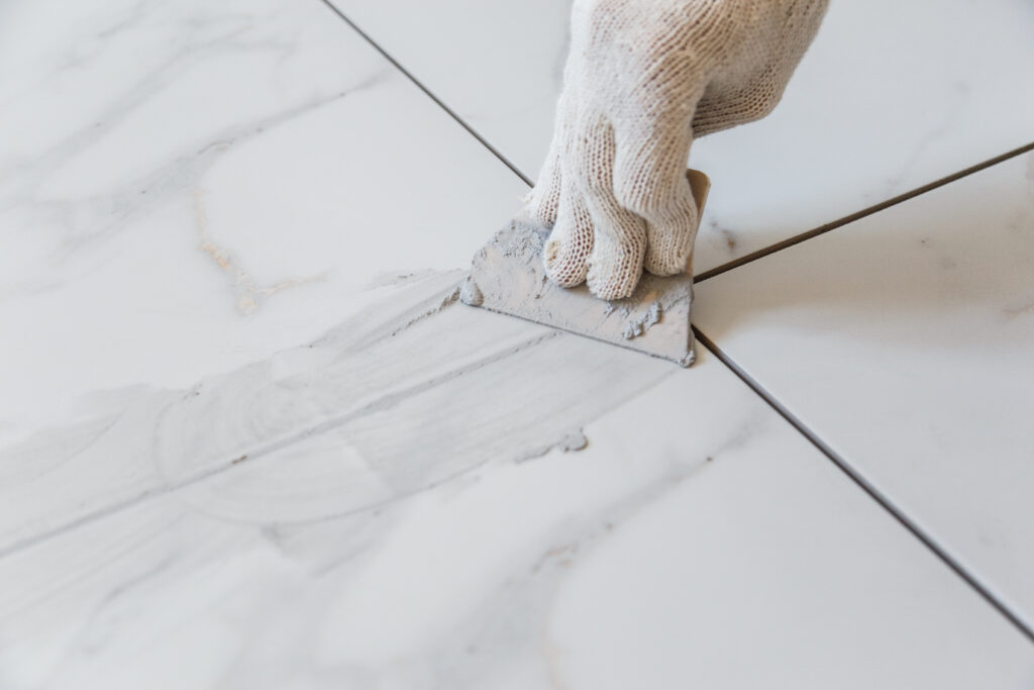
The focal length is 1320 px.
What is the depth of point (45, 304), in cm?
72.2
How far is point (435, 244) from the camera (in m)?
0.742
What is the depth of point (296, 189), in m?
0.783
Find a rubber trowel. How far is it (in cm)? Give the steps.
Location: (578, 306)
Endpoints: (471, 269), (688, 314)
Span in pixels = √((688 − 471)² + (314 − 269)²) = 222 px
Physical span ≈ 11.5 cm
Depth = focal length × physical span / span in pixels = 1320 × 11.5 / 222 = 68.4 cm
